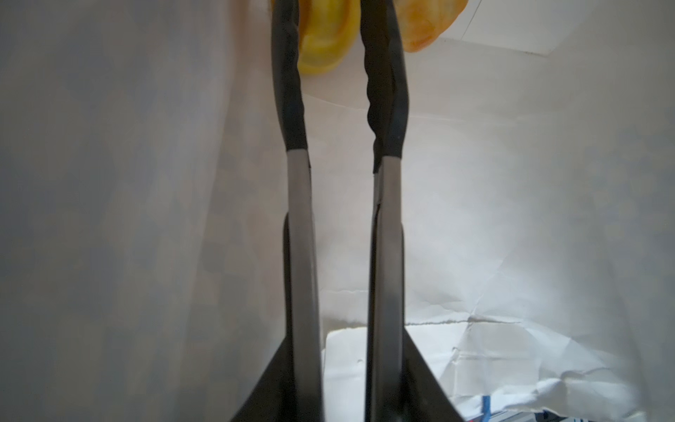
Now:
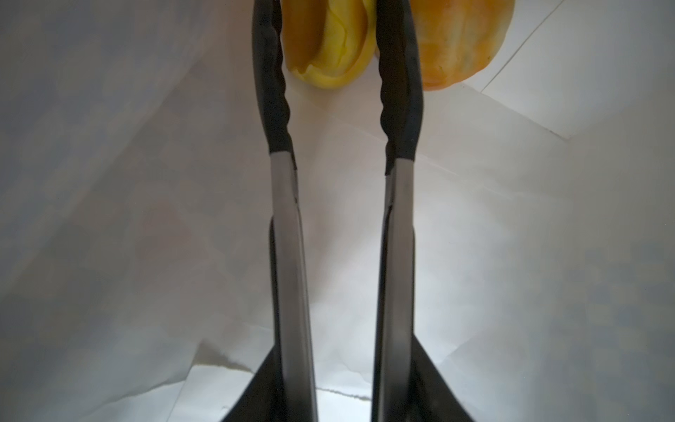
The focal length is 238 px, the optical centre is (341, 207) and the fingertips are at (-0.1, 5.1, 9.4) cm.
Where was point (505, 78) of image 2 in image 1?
[482, 17]
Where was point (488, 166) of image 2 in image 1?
[482, 102]
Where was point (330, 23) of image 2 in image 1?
out of view
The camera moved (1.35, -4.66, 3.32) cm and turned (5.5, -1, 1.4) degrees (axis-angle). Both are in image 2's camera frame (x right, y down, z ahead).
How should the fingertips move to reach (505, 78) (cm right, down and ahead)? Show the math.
Same point in image 1: (482, 17)
Lens distortion: small, but non-square pixels can throw off triangulation
Depth by eye ~ 18.7 cm
Right of the camera ~ 12.9 cm
Down from the camera ~ -9.5 cm
Offset = (right, down, depth) - fingertips = (12.9, -9.5, 18.7) - (-0.1, 5.1, 9.4) = (13.0, -14.6, 9.3) cm
Between the fingers? no
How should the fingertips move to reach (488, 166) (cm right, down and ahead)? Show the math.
Same point in image 1: (482, 102)
Lens distortion: small, but non-square pixels can throw off triangulation
Depth by eye ~ 20.2 cm
Right of the camera ~ 12.5 cm
Down from the camera ~ -3.3 cm
Offset = (right, down, depth) - fingertips = (12.5, -3.3, 20.2) - (-0.1, 5.1, 9.4) = (12.6, -8.4, 10.8) cm
Between the fingers? no
